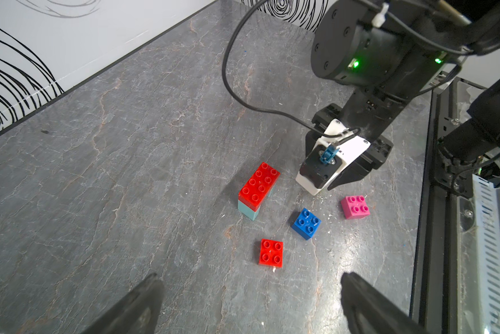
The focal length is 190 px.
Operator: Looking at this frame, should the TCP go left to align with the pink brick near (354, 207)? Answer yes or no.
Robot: no
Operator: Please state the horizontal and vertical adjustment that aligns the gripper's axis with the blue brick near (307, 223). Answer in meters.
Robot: right by 0.086 m, down by 0.111 m
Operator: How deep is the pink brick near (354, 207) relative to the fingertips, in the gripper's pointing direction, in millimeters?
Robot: approximately 188 mm
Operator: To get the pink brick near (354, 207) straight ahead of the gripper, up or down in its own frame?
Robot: down
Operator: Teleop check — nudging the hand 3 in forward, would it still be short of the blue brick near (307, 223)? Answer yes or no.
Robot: yes
